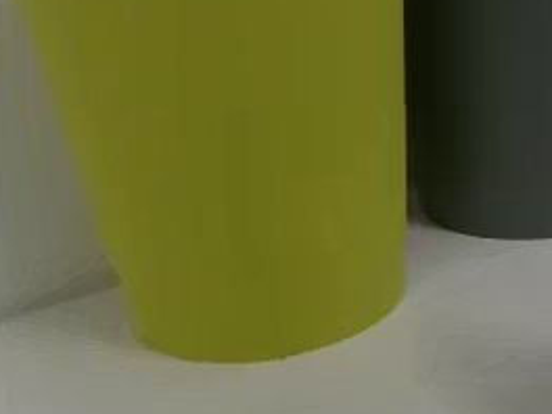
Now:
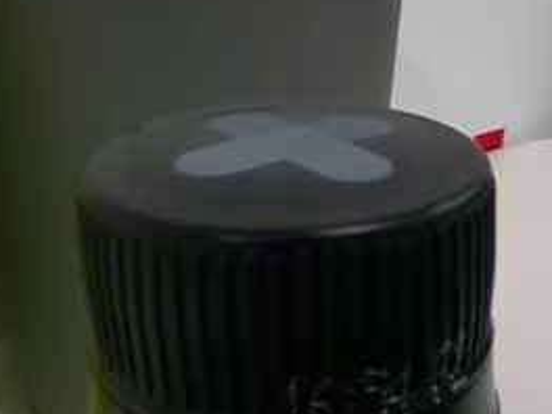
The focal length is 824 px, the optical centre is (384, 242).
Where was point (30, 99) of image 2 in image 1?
out of view
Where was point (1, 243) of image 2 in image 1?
[436, 90]
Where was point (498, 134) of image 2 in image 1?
out of view
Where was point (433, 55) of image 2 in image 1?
out of view
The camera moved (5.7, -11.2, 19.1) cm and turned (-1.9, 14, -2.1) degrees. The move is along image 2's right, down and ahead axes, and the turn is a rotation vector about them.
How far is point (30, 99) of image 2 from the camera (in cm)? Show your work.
In image 1: out of view, so can't triangulate
Depth ~ 25.9 cm
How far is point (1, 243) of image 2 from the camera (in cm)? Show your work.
In image 1: (436, 90)
Lens distortion: small
Without the rotation = (436, 90) rotated by (1.9, -14, 2.1) degrees = (239, 57)
Shift in x = 239 - 1 = 238 px
Pixels from centre = 239 - 384 = -145 px
Depth = (focal length * move right - pixels from centre * move ahead) / shift = (824 * 5.7 - (-145) * 19.1) / 238 = (4696.8 - (-2769.5)) / 238 = 7466.3 / 238 = 31.4 cm
